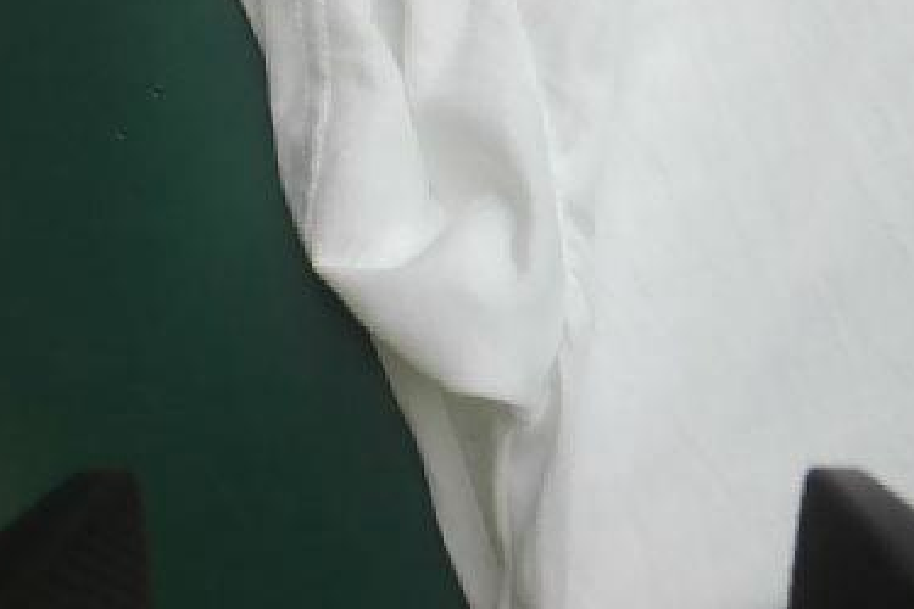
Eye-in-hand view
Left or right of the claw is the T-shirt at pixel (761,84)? right
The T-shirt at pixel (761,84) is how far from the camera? about 31.2 cm
